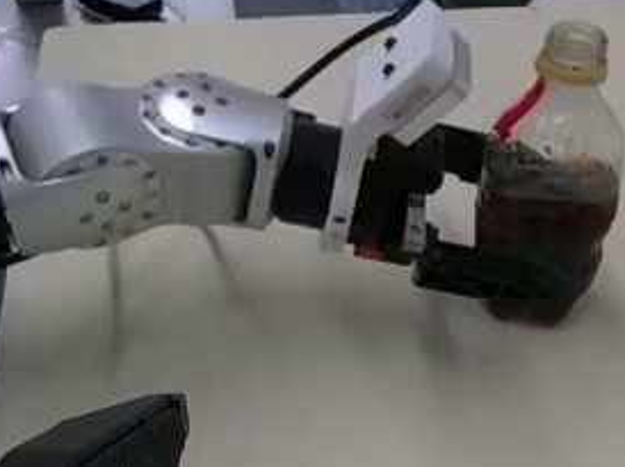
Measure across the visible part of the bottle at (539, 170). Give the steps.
Real size ~ 6.2 cm
Opposite edges: (485, 163), (618, 182)
Size in the image = sqrt((618 - 485)**2 + (182 - 163)**2) = 134 px
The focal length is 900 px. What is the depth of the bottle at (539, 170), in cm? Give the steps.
Distance = focal length * real size / size in the image = 900 * 6.2 / 134 = 41.6 cm
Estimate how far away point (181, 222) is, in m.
0.401
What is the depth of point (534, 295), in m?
0.447
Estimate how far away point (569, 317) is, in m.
0.481
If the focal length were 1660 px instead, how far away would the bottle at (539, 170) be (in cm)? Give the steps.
Distance = focal length * real size / size in the image = 1660 * 6.2 / 134 = 76.8 cm
